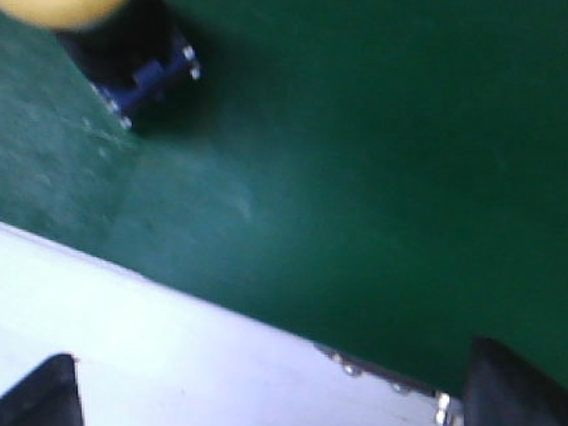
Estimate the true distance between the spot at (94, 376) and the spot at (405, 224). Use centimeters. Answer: 14.2 cm.
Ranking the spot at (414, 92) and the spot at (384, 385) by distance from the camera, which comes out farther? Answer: The spot at (384, 385).
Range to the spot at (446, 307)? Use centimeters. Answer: 20.0 cm.
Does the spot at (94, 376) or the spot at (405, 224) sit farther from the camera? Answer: The spot at (94, 376).
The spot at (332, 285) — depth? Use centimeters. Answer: 19.9 cm.
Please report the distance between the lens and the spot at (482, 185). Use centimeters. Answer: 20.4 cm.
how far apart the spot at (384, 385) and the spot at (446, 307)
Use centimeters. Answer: 7.7 cm.
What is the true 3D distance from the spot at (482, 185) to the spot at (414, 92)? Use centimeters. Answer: 3.6 cm.
